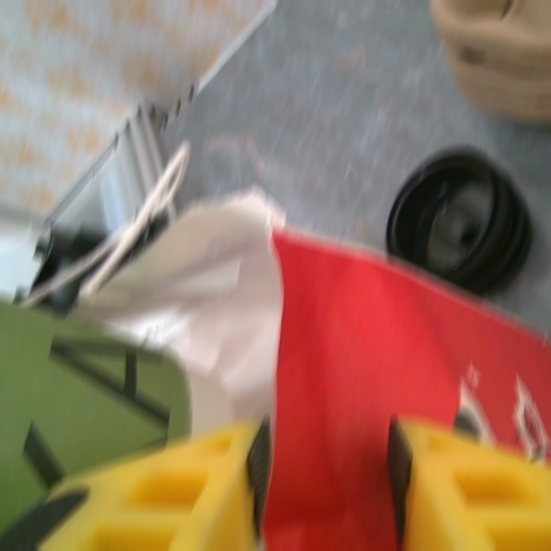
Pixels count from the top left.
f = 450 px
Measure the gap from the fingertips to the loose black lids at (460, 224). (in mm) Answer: 221 mm
